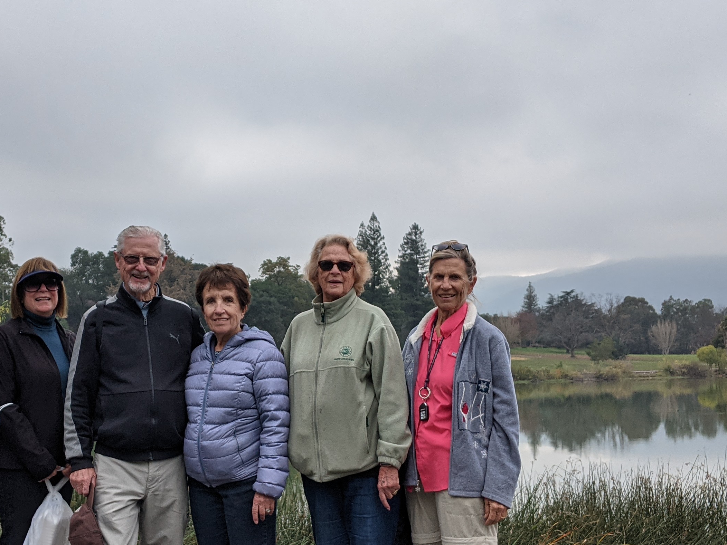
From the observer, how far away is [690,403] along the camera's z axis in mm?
25875

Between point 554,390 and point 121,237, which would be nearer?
point 121,237

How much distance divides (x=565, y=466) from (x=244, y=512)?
5.88m

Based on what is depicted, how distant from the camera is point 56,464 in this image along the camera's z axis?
401cm

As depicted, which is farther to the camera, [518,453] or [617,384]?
[617,384]

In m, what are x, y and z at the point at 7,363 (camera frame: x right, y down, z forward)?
(-1.57, 0.40, 4.00)

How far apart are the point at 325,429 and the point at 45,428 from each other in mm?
1243

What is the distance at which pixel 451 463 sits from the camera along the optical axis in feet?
13.1

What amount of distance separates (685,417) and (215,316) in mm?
19171

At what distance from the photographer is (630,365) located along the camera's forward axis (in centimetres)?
4428

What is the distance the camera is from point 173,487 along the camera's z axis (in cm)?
400

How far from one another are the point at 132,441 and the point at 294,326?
899 mm

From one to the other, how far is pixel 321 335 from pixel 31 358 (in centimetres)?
129

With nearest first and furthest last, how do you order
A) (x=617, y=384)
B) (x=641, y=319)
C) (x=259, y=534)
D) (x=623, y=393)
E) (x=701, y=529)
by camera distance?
1. (x=259, y=534)
2. (x=701, y=529)
3. (x=623, y=393)
4. (x=617, y=384)
5. (x=641, y=319)

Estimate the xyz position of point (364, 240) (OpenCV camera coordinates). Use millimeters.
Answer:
(-12, -1789, 54354)

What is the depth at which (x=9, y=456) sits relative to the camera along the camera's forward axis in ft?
13.0

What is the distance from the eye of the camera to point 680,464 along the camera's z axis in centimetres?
938

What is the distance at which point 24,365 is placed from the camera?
4015 millimetres

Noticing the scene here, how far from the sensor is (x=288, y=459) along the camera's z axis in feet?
13.5

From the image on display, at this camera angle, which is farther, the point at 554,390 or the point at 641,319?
the point at 641,319

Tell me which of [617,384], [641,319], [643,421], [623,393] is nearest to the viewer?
[643,421]

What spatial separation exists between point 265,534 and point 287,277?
3024cm

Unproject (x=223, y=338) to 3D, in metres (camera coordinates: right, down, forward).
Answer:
(-0.62, 0.29, 4.12)
